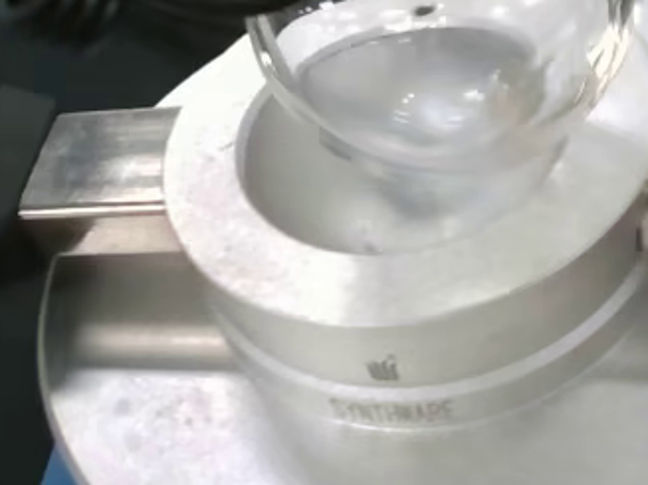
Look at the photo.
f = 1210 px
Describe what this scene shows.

A clear, rounded glass vessel is over a round opening in a silvery metal holder marked SYNTHWARE. The holder has a raised ring, a metal bar sticking out to the left and a wider metal base below. The background at the left is dark, with a bit of blue at the bottom corner.

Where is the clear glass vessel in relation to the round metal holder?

Above the holder's opening

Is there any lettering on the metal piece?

Yes, there is lettering on its front side.

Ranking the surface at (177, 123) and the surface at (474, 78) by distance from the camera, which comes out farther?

the surface at (177, 123)

